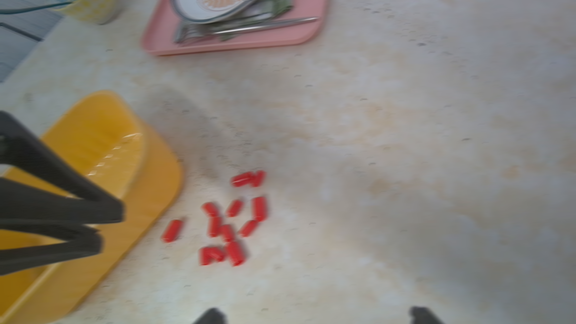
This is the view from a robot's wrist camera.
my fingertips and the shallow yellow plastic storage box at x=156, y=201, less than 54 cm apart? Yes.
